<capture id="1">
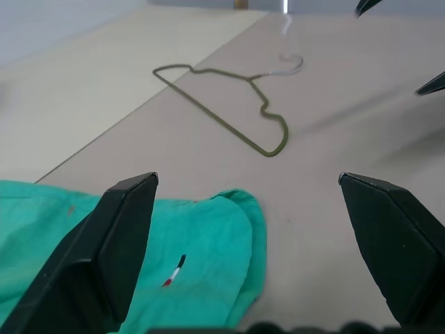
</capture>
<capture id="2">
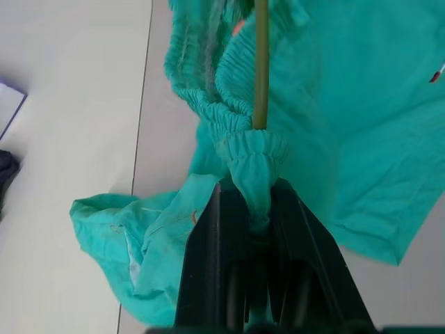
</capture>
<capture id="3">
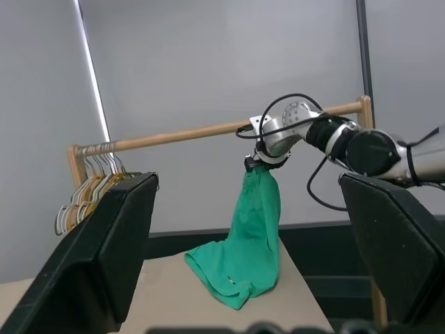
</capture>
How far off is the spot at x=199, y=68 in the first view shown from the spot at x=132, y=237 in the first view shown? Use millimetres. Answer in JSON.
{"value_mm": 416}

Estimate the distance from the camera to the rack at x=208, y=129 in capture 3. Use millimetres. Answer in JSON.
{"value_mm": 695}

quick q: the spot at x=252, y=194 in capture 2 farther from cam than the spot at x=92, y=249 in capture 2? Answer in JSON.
{"value": false}

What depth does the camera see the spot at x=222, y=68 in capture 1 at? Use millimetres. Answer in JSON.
{"value_mm": 441}

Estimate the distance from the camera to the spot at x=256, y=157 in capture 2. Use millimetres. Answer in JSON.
{"value_mm": 73}

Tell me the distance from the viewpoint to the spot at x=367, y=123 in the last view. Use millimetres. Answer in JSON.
{"value_mm": 659}

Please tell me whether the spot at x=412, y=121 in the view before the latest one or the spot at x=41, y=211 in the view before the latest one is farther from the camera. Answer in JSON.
{"value": "spot at x=41, y=211 in the view before the latest one"}

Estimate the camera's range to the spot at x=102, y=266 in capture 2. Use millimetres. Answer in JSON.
{"value_mm": 245}

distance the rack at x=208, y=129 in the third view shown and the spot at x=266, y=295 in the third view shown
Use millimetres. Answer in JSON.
{"value_mm": 404}

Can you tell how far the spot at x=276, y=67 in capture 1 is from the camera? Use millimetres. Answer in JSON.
{"value_mm": 418}

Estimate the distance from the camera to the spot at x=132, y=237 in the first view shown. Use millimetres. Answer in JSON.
{"value_mm": 77}

